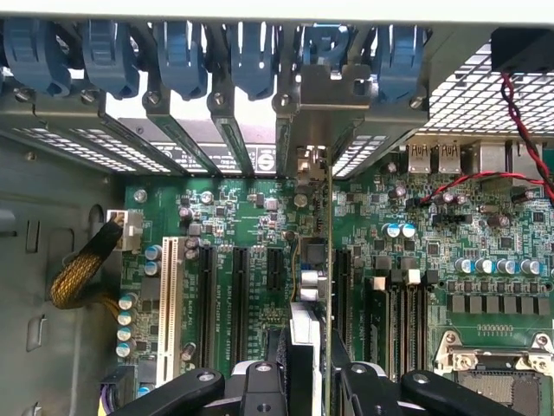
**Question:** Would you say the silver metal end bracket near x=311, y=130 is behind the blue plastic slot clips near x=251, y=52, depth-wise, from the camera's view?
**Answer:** yes

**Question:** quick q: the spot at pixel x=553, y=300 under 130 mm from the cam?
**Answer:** no

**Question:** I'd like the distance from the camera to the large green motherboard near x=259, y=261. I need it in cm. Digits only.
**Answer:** 21.2

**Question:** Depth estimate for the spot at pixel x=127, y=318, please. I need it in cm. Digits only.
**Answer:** 20.1

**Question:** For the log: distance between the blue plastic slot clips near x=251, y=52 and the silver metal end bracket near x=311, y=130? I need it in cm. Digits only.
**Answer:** 3.6

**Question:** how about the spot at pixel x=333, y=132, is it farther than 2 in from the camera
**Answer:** yes

